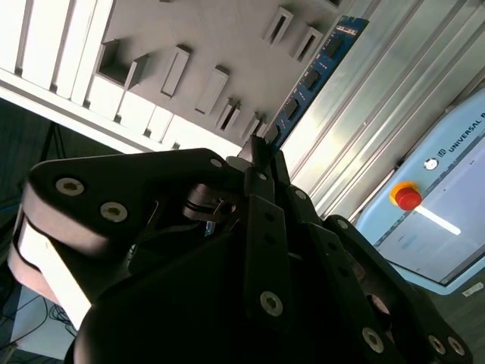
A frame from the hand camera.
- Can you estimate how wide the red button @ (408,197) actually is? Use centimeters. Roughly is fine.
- Just about 3cm.
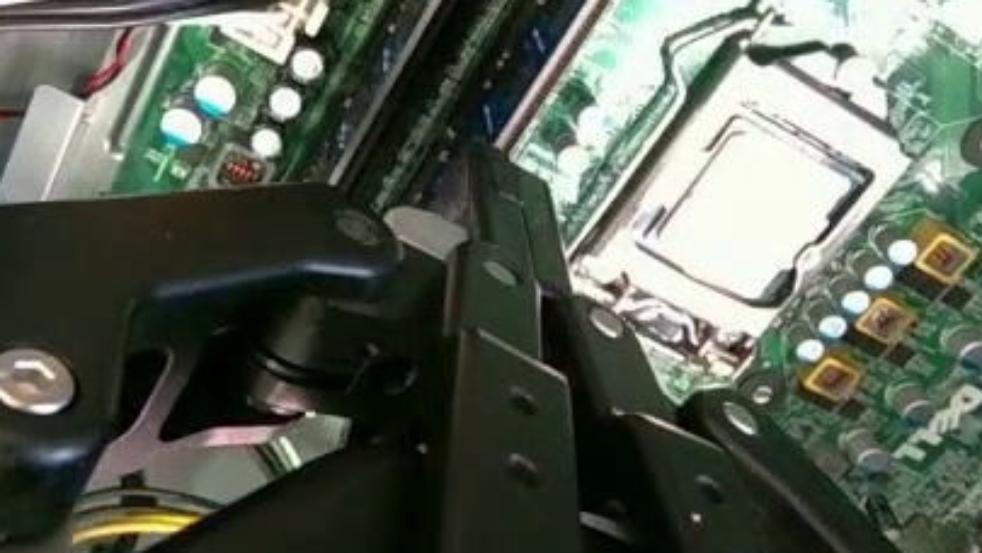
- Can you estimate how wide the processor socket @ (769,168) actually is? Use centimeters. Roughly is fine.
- Just about 6cm.
